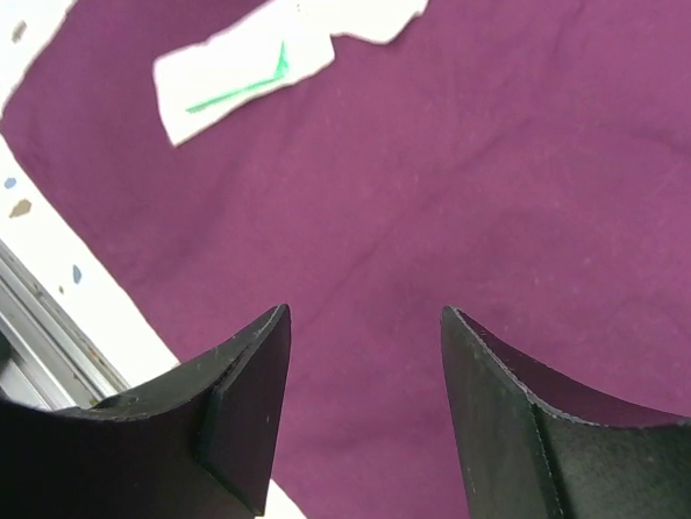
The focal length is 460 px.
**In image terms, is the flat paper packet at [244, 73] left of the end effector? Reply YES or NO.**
YES

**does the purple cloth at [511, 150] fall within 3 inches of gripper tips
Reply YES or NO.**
NO

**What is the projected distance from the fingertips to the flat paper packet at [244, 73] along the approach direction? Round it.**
20 centimeters

